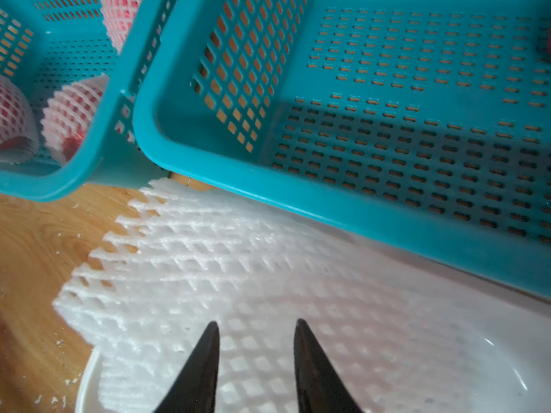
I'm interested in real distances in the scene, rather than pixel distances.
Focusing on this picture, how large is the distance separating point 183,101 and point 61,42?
375 millimetres

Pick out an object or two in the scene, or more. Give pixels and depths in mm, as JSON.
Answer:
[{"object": "white tray", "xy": [524, 357], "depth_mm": 138}]

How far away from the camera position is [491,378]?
14.5cm

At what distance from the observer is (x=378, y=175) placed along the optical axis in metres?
0.188

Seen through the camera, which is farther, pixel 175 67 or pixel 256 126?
pixel 256 126

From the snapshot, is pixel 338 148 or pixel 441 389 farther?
pixel 338 148

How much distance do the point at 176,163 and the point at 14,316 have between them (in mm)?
284

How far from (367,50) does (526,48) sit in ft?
0.371

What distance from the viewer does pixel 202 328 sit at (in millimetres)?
122

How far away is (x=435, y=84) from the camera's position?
19.8 centimetres

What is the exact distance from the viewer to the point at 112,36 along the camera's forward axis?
0.689 ft

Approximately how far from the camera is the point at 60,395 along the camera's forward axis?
0.193m

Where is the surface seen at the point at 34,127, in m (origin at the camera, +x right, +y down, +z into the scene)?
(-0.287, -0.087, 0.250)

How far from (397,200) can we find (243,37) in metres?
0.158

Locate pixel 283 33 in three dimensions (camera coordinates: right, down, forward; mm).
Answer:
(6, -144, 204)

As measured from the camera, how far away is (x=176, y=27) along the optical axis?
0.124 m

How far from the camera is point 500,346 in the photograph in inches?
5.67

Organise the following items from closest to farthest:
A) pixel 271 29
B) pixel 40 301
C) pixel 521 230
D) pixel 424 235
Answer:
pixel 424 235
pixel 521 230
pixel 271 29
pixel 40 301
